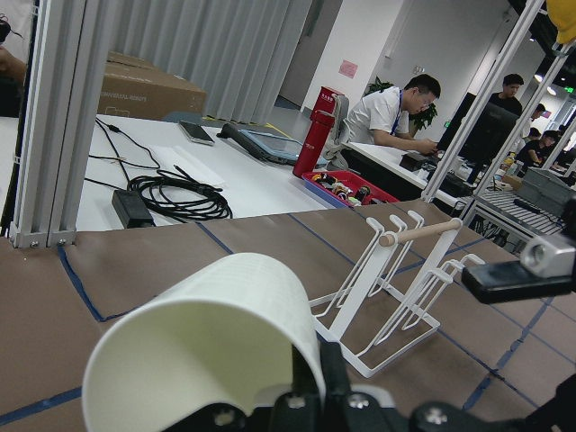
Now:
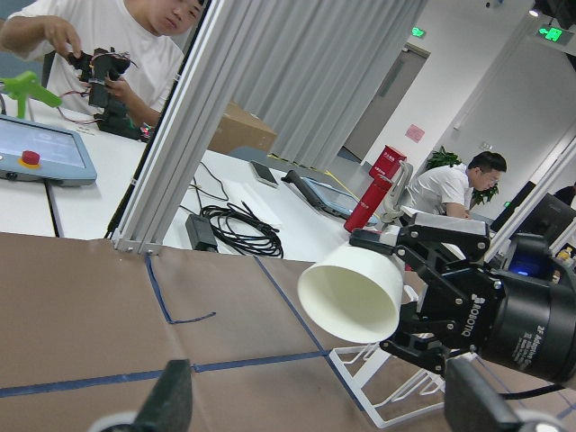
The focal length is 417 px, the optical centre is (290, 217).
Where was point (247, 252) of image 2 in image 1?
[189, 219]
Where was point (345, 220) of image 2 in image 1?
[292, 166]
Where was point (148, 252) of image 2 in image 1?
[59, 243]
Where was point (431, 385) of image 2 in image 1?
[412, 317]
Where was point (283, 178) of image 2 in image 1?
[218, 134]
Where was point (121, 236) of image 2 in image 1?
[18, 230]
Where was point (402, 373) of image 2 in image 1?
[381, 312]
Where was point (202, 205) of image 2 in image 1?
[129, 178]
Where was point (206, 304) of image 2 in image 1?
[145, 288]
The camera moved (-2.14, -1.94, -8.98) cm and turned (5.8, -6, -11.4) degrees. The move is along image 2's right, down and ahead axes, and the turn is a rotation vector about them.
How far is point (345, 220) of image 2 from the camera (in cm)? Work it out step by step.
Match in image 1: (292, 166)
Lens distortion: small
Without the rotation = (292, 166) rotated by (-5.8, 6, 11.4) degrees = (341, 214)
Shift in y = 214 - 220 = -6 px, too small to triangulate
Depth ≈ 155.0 cm
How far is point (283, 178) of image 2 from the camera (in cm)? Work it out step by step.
Match in image 1: (218, 134)
Lens distortion: small
Without the rotation = (218, 134) rotated by (-5.8, 6, 11.4) degrees = (276, 170)
Shift in y = 170 - 178 = -8 px, too small to triangulate
Depth ≈ 157.6 cm
